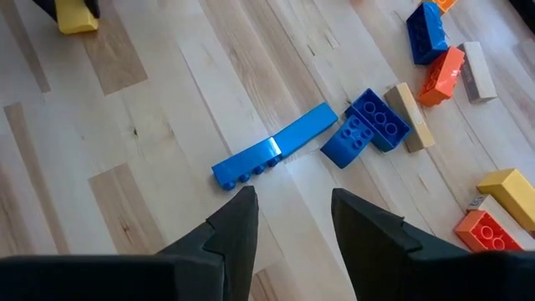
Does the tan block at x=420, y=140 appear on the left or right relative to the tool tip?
right
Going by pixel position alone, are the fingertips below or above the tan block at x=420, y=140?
below
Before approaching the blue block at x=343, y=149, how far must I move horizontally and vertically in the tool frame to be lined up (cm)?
6.3 cm right, then 4.1 cm down
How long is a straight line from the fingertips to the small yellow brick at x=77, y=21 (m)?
roughly 0.301 m
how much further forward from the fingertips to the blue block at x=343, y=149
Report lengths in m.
roughly 0.167 m
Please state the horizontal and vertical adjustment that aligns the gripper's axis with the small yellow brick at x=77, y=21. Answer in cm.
20.6 cm left, then 8.3 cm up
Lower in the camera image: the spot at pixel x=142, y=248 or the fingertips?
the spot at pixel x=142, y=248
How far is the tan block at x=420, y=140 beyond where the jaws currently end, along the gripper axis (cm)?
roughly 17.8 cm
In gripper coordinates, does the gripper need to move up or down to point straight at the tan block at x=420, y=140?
down
